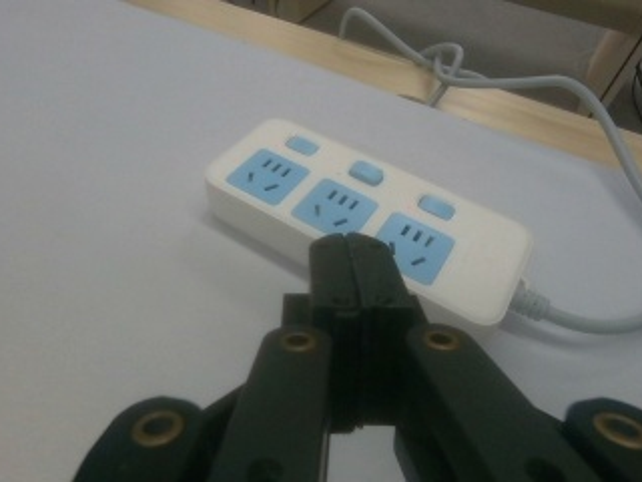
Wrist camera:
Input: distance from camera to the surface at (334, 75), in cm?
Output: 36.2 cm.
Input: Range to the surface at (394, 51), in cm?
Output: 43.6 cm.
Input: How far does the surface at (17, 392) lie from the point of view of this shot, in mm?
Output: 180 mm.
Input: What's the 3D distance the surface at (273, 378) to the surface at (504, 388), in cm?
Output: 3.2 cm.
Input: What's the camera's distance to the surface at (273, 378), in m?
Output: 0.063 m.
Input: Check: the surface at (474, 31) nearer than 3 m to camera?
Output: Yes.
